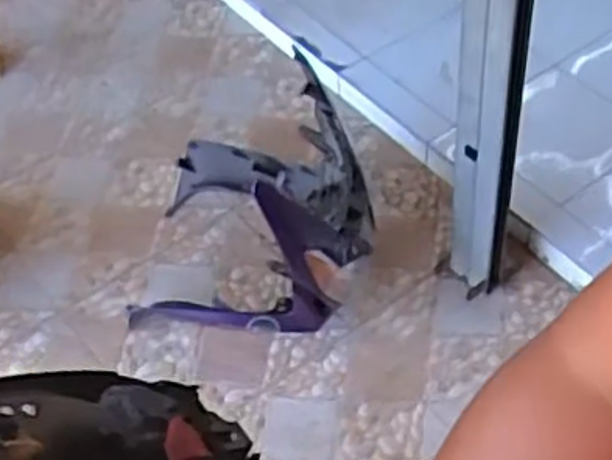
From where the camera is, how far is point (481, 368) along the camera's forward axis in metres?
1.599

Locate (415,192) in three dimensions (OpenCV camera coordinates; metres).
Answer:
(0.225, -0.077, 1.899)

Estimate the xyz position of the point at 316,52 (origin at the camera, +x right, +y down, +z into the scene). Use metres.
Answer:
(0.026, -0.406, 2.131)

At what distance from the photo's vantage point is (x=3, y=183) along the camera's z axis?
204.4cm

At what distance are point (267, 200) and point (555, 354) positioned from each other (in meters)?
1.016

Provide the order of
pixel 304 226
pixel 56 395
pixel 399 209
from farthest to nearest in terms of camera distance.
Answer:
1. pixel 399 209
2. pixel 304 226
3. pixel 56 395

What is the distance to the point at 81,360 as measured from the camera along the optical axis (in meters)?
1.701

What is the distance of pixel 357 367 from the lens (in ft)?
5.420

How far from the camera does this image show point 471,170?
4.984 feet

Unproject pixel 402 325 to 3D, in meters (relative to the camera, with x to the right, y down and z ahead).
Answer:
(0.179, 0.176, 1.694)

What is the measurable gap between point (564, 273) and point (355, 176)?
0.460m

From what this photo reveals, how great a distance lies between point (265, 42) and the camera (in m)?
2.228

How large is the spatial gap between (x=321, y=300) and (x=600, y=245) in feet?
1.917

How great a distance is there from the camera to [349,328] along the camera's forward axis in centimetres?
169.3

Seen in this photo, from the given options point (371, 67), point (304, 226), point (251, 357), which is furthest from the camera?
point (371, 67)

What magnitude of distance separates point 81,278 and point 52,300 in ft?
0.229

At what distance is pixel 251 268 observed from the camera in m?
1.814

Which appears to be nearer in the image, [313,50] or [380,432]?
[380,432]

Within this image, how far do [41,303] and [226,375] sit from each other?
1.338ft

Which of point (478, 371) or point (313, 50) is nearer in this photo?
point (478, 371)

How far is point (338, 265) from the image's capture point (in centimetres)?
153.9

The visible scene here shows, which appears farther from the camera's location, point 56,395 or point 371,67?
point 371,67

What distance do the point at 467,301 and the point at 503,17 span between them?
1.967 ft
